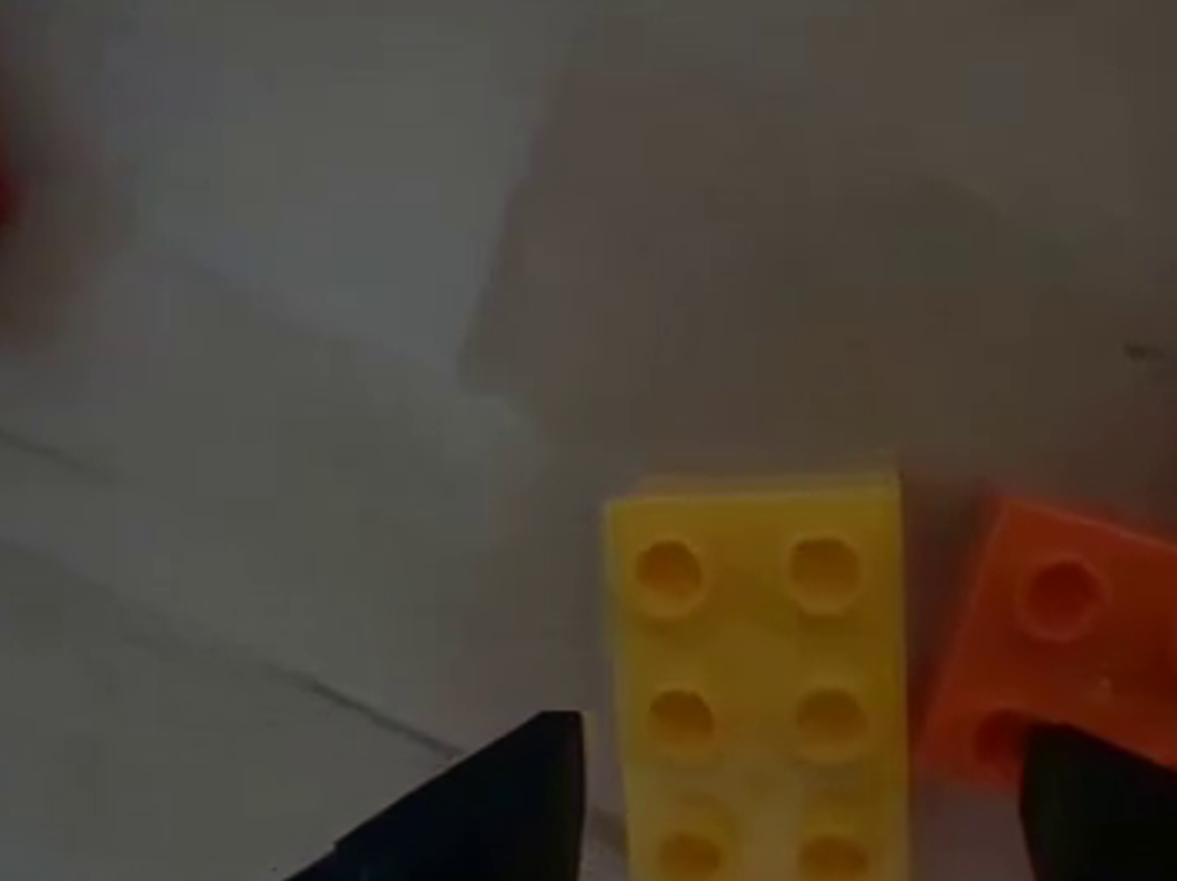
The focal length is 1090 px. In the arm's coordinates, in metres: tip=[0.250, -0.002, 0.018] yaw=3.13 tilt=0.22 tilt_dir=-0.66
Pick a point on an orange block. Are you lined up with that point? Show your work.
Orange block: pixel (1121, 635)
Going straight down, the gripper lands at: (821, 731)
Gap right in the image ≈ 0.030 m
Gap up in the image ≈ 0.011 m
Image right, in the arm's axes = (cos(yaw), sin(yaw)) = (cos(3.13), sin(3.13)) = (-1.000, 0.012)
Image up, in the arm's axes = (-sin(yaw), cos(yaw)) = (-0.012, -1.000)
Move = gap right × image right + gap up × image up = 0.030 × (-1.000, 0.012) + 0.011 × (-0.012, -1.000) = (-0.030, -0.011) m
New position = tip + move = (0.250, -0.002) + (-0.030, -0.011) = (0.220, -0.013) m
Length of the move = √((-0.030)² + (-0.011)²) = 0.032 m
Lined up (within 0.02 m)? 0.032 ≥ 0.02, so no
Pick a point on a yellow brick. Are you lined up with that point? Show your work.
Yellow brick: pixel (758, 568)
Going straight down, the gripper lands at: (821, 731)
Gap right in the image ≈ -0.007 m
Gap up in the image ≈ 0.018 m
Image right, in the arm's axes = (cos(yaw), sin(yaw)) = (cos(3.13), sin(3.13)) = (-1.000, 0.012)
Image up, in the arm's axes = (-sin(yaw), cos(yaw)) = (-0.012, -1.000)
Move = gap right × image right + gap up × image up = -0.007 × (-1.000, 0.012) + 0.018 × (-0.012, -1.000) = (0.007, -0.018) m
New position = tip + move = (0.250, -0.002) + (0.007, -0.018) = (0.257, -0.020) m
Length of the move = √(0.007² + (-0.018)²) = 0.019 m
Lined up (within 0.02 m)? 0.019 < 0.02, so yes
